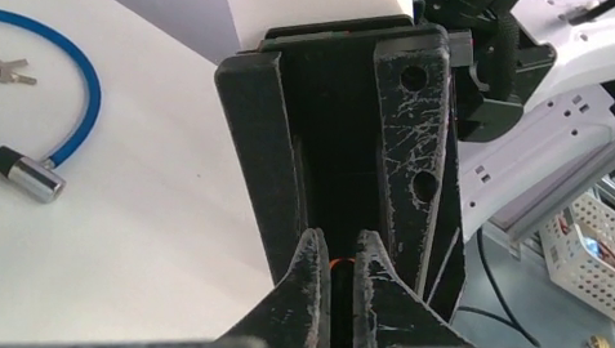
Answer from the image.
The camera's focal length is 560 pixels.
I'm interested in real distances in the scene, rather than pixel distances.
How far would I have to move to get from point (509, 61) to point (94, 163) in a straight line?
42.9 centimetres
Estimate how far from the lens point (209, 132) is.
68.4 centimetres
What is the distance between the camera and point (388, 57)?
15.7 centimetres
